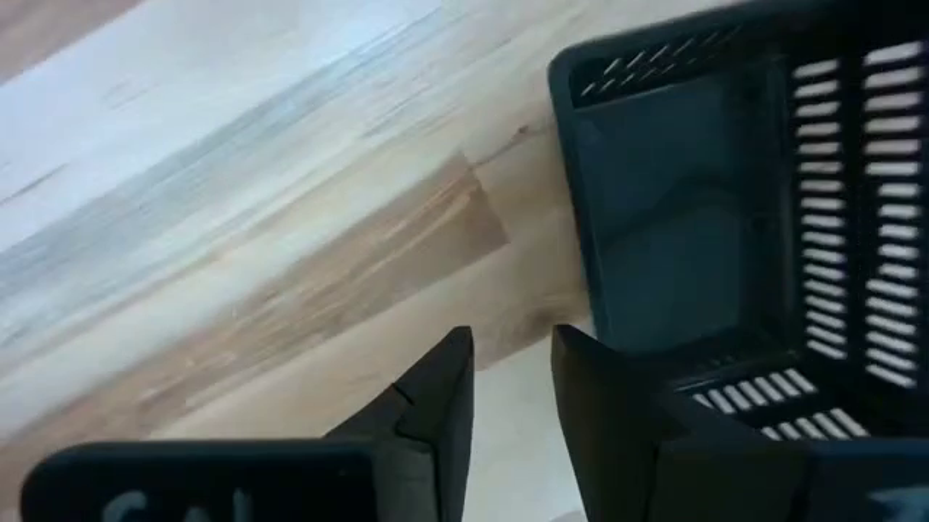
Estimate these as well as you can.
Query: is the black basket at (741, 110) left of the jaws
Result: no
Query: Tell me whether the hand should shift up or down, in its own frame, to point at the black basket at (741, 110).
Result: up
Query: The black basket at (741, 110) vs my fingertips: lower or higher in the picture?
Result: higher
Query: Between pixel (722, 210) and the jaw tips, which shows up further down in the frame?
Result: the jaw tips
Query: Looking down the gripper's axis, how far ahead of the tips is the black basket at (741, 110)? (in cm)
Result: 9.3
